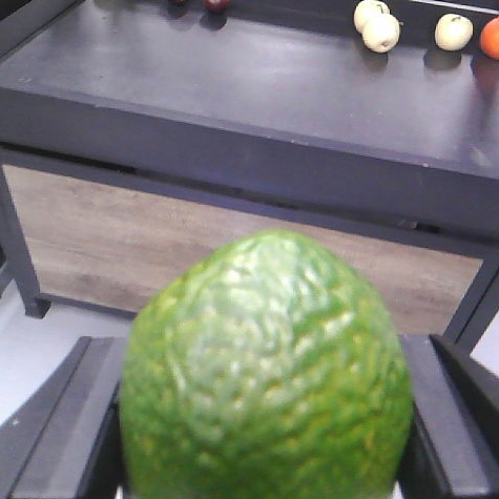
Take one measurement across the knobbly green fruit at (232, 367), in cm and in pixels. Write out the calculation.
Physical span ≈ 5.2 cm
Opposite edges: (125, 367), (406, 367)
Span in pixels = 406 - 125 = 281 px
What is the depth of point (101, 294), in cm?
129.5
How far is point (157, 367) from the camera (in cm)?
9.0
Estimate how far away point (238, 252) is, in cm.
10.3
